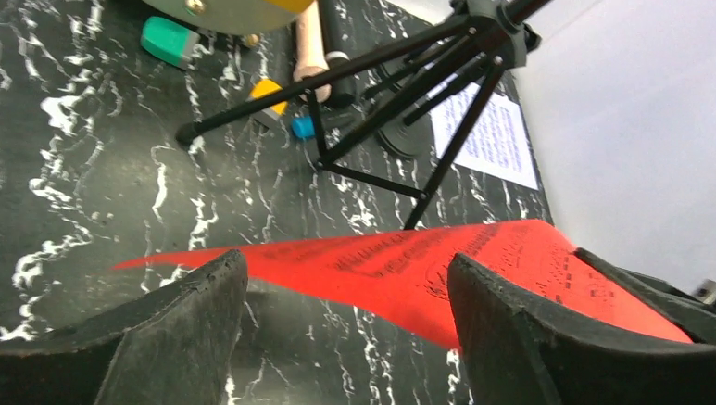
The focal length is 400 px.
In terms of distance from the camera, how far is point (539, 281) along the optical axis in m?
0.21

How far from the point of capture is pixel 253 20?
46.6 cm

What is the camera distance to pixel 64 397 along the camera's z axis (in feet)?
0.18

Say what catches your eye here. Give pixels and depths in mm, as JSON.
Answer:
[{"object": "cream microphone", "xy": [311, 44], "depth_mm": 544}]

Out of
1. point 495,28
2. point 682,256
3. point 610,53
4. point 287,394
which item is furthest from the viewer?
point 610,53

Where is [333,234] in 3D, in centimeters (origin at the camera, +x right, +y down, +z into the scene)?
(-3.0, 4.0, 50.6)

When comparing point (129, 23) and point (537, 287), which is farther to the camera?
point (129, 23)

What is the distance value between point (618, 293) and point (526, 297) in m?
0.15

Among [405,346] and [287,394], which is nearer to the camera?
[287,394]

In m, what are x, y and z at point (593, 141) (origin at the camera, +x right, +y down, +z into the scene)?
(0.490, -0.127, 0.838)

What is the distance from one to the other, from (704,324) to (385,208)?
0.40 meters

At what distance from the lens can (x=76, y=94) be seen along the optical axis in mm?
383

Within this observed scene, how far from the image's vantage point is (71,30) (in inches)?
15.79

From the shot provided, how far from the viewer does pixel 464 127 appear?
355 millimetres

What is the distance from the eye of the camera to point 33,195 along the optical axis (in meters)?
0.34

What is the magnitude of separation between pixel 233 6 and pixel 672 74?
0.77 meters

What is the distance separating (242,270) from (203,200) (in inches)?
12.22

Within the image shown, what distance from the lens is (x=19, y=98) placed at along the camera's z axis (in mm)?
355
